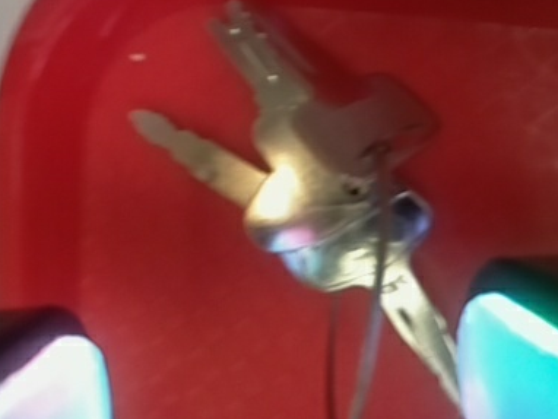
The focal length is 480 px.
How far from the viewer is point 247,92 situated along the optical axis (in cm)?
11.2

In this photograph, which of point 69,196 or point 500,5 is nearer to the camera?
point 500,5

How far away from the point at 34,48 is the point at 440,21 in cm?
9.5

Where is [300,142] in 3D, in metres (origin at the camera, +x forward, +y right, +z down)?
(0.100, 0.004, -0.014)

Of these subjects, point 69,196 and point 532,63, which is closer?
point 532,63

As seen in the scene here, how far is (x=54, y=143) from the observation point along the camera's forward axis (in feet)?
0.403

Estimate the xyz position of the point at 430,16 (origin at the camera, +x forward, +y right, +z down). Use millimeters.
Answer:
(98, 32, -41)

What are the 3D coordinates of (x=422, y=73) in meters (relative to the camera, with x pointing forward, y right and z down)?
(0.101, 0.031, -0.029)

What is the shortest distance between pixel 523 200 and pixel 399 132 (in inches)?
1.19

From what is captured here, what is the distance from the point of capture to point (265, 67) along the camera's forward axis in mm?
103

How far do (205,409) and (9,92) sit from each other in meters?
0.098

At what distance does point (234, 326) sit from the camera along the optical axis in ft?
0.421

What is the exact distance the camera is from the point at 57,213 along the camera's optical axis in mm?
129

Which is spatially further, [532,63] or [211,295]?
[211,295]

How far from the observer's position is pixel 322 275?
108 mm

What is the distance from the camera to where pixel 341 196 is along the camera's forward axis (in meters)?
0.100

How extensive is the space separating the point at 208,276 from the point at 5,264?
53 mm

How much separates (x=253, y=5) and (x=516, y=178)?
0.069m

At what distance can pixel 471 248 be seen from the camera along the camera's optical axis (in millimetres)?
105

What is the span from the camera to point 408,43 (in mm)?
101
